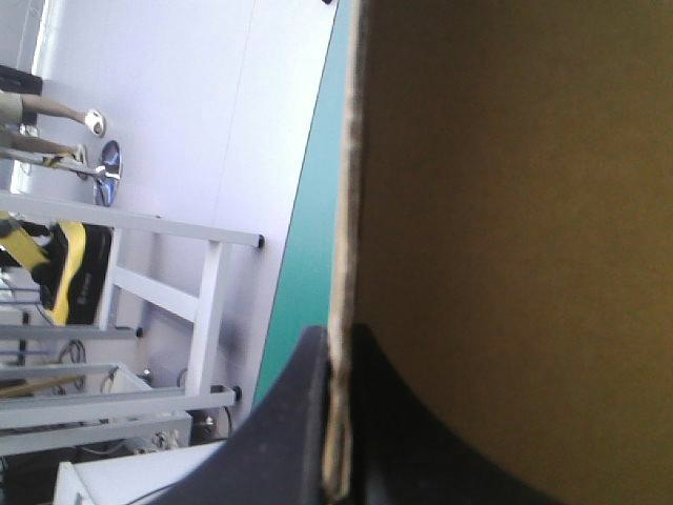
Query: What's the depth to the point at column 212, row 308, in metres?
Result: 2.11 metres
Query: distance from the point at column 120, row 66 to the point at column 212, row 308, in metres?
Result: 2.22 metres
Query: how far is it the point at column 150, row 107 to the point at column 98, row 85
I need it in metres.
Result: 1.05 metres
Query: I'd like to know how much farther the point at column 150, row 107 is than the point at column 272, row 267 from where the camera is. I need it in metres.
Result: 1.09 metres
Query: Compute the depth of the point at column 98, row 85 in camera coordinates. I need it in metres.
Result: 3.84 metres
